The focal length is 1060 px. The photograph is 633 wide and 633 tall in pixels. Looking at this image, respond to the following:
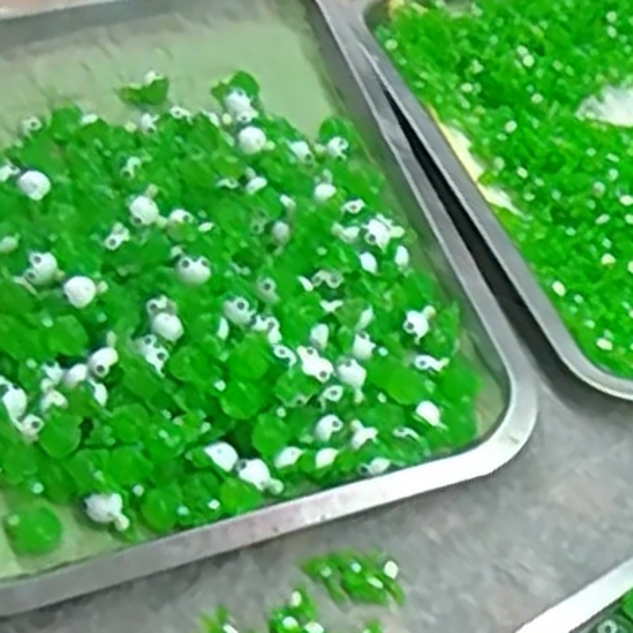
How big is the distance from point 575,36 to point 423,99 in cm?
9.6

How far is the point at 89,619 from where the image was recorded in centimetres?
40.6

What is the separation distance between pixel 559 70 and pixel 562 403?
21.0cm

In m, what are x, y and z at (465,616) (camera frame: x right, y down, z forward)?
(0.058, 0.117, 0.405)

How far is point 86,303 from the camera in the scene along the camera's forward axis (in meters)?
0.470

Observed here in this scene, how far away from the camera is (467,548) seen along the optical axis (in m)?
0.422

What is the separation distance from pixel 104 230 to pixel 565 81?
10.26 inches

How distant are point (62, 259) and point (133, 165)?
65 mm

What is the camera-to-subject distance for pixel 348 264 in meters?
0.491

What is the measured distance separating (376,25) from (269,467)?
0.939 feet

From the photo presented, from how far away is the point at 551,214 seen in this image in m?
0.515

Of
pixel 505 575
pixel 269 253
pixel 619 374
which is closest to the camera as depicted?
pixel 505 575

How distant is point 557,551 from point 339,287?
157mm

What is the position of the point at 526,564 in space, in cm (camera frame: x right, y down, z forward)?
(8.5, 10.0, 41.6)

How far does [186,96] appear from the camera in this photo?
23.01 inches

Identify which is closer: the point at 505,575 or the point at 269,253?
the point at 505,575

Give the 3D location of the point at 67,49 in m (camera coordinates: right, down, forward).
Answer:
(-0.136, -0.146, 0.599)

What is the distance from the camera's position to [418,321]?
477mm

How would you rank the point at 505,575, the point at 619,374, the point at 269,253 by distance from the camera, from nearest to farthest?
the point at 505,575 < the point at 619,374 < the point at 269,253

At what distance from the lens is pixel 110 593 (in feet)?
1.356

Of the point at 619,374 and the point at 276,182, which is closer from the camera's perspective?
the point at 619,374

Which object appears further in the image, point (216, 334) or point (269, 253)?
point (269, 253)

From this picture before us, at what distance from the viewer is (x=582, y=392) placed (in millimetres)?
459
